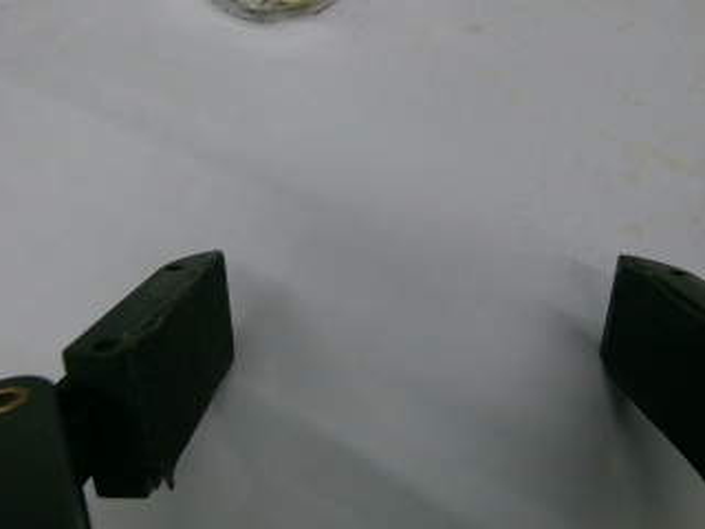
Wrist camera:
When you look at this picture and think about how far things are from the camera, which would you say is nearer, the spot at (554, 433) or the spot at (479, 212)? Reply in plain English. That would be the spot at (554, 433).
If I drew a straight line from the spot at (505, 281) to the spot at (305, 342), how long would it be? I need it in centimetres. Reply in plain English. They're about 5 cm apart.
Depth reading at the spot at (505, 281)? I need it in centimetres. Reply in plain English. Maybe 11 cm.
What's the additional depth of the spot at (353, 93) compared with the spot at (512, 276)? I need it in centimetres. Reply in plain English. Approximately 3 cm.
Pick the nearer of the spot at (305, 342) and the spot at (322, 113). Reply in plain English. It's the spot at (305, 342).
